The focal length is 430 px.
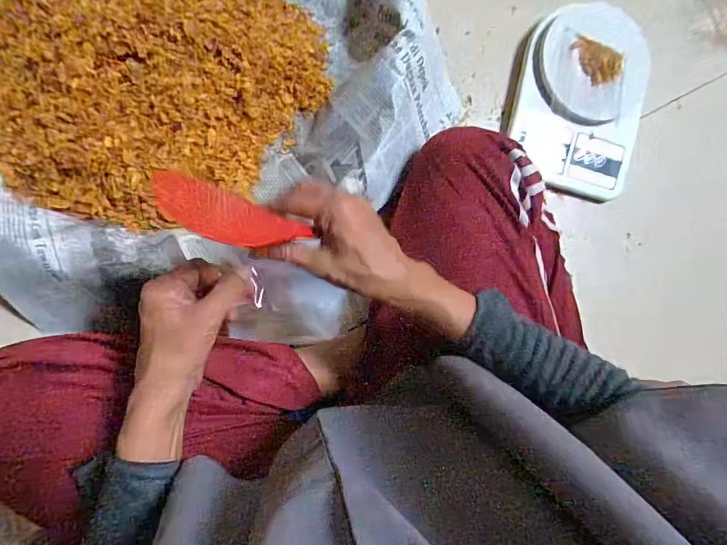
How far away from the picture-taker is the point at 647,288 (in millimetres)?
678

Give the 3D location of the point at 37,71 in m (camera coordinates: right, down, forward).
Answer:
(-0.317, -0.195, 0.423)

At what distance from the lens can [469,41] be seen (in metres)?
0.552

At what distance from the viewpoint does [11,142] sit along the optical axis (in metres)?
0.435

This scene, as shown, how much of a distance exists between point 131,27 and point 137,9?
2.2cm

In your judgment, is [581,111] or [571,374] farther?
[581,111]

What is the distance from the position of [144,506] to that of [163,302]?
5.47 inches

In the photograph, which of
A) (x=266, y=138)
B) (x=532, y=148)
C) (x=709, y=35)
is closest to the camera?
(x=266, y=138)

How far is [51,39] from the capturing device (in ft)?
1.370

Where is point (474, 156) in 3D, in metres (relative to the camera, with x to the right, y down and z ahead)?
(0.109, -0.113, 0.431)

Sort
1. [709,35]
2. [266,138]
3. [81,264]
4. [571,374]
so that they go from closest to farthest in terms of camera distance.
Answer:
[571,374]
[81,264]
[266,138]
[709,35]

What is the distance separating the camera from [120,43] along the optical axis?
0.433m

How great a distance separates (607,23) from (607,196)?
0.685 ft

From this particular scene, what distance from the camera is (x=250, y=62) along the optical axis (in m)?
0.465

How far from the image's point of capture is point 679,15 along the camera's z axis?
2.032 feet

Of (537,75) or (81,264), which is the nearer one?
(81,264)

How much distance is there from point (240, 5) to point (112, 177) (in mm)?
234

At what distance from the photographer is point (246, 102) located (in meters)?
0.478

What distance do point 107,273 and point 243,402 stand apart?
176 millimetres

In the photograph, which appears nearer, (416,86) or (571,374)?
(571,374)

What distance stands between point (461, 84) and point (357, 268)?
1.185 feet

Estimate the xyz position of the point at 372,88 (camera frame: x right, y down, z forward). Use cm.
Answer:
(0.9, -19.4, 46.4)

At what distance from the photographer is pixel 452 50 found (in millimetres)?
548
